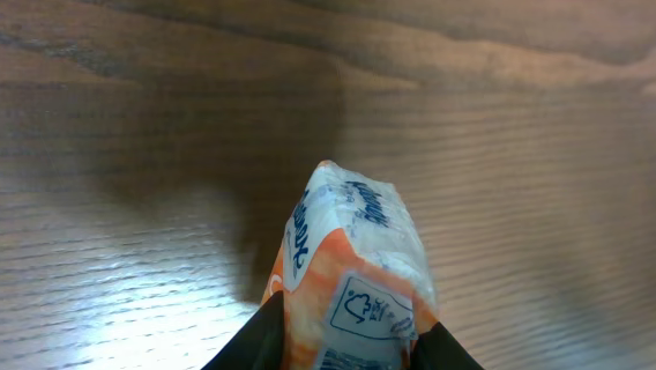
Need depth of the spot at pixel (597, 348) from the camera.
1) 20 mm 2) 93 mm 3) 43 mm 4) 202 mm
4
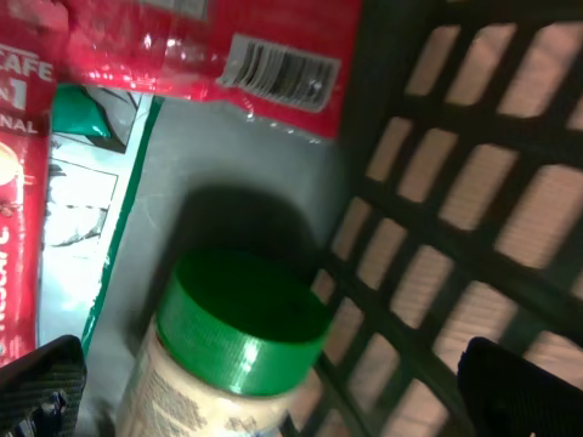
Need depth of the spot at pixel (210, 361) from the camera.
1) 1106 mm 2) 145 mm 3) 562 mm 4) 285 mm
2
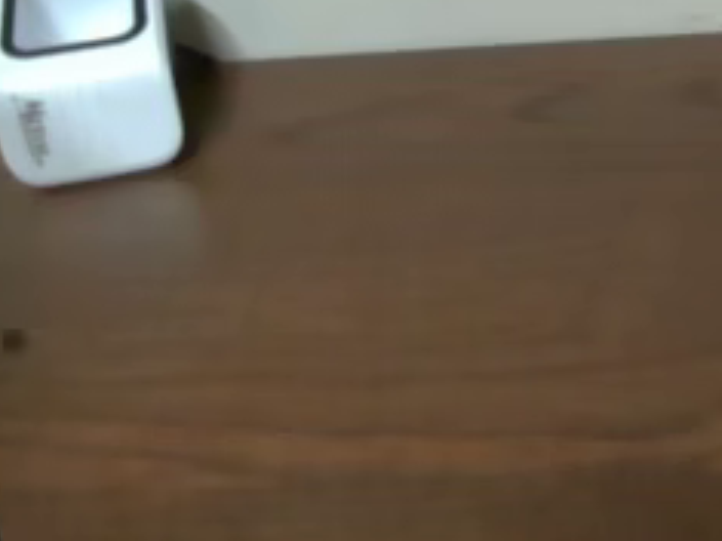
Need depth of the spot at pixel (53, 32) from the camera.
1) 935 mm 2) 509 mm
2
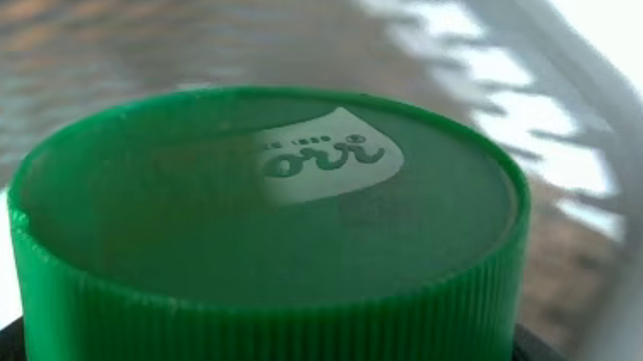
Need depth of the spot at pixel (178, 264) from the camera.
1) 16 mm 2) 31 mm 3) 61 mm
3
